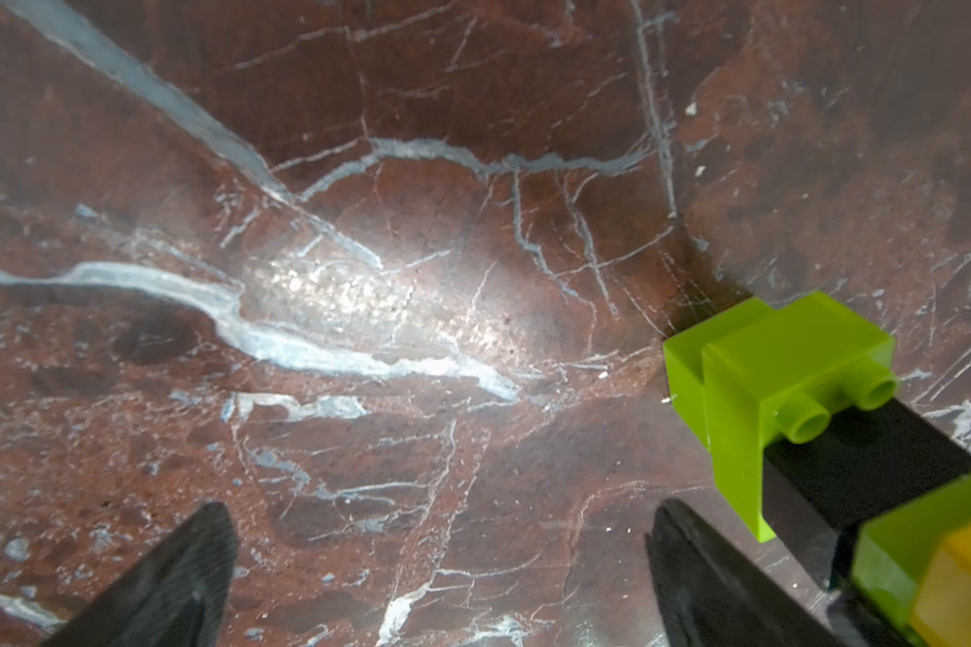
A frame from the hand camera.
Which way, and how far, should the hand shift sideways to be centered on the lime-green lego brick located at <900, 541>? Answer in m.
Around 0.080m right.

